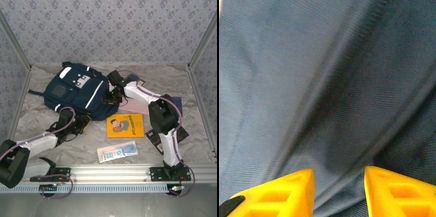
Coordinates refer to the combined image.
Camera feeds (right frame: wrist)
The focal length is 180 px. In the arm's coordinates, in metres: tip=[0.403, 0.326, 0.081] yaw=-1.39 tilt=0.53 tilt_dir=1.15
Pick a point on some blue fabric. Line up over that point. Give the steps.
Blue fabric: at (341, 90)
Where the gripper would land: (342, 172)
Offset right in the image ≈ 0.000 m
Offset up in the image ≈ 0.045 m
Image right, in the arm's axes = (cos(yaw), sin(yaw)) = (cos(-1.39), sin(-1.39)) = (0.180, -0.984)
Image up, in the arm's axes = (-sin(yaw), cos(yaw)) = (0.984, 0.180)
Move = offset right × image right + offset up × image up = 0.000 × (0.180, -0.984) + 0.045 × (0.984, 0.180) = (0.044, 0.008) m
New position = tip + move = (0.403, 0.326) + (0.044, 0.008) = (0.447, 0.334) m
Length of the move = √(0.044² + 0.008²) = 0.045 m
Lined up before the move (within 0.02 m)? 0.045 ≥ 0.02, so no
